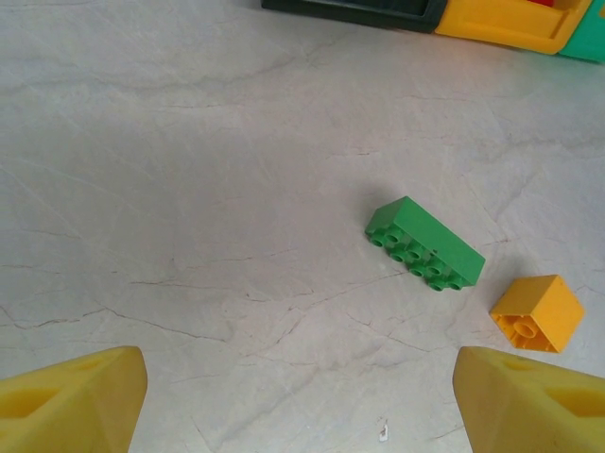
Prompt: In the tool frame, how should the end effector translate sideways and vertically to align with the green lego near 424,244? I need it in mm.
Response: 70 millimetres right, 26 millimetres down

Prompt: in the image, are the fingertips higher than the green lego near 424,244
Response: no

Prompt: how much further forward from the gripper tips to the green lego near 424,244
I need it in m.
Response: 0.112 metres

